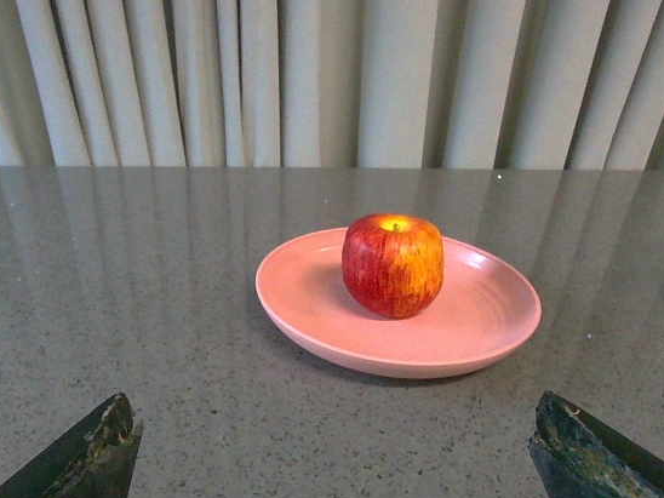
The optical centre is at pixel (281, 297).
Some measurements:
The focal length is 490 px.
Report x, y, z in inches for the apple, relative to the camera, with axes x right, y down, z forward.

(2.8, -0.8, 12.0)

